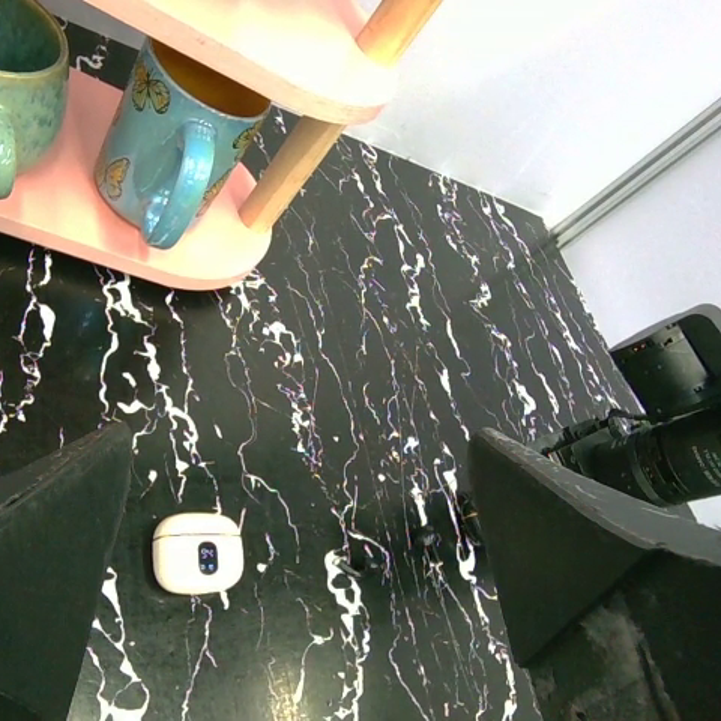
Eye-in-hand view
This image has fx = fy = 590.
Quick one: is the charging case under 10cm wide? yes
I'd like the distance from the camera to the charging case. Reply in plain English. 33.1cm or so.
